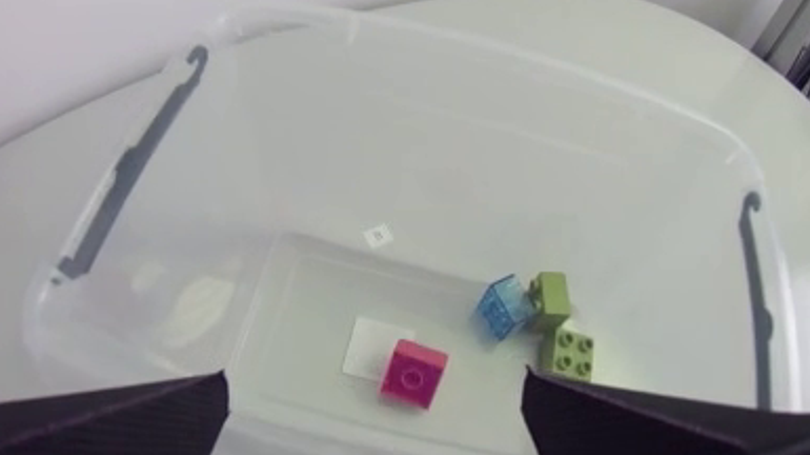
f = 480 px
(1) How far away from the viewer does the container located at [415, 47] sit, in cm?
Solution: 20 cm
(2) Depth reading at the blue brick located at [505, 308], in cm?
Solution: 29 cm
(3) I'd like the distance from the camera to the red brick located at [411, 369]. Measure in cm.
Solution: 28 cm
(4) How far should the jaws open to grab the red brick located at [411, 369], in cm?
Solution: 3 cm
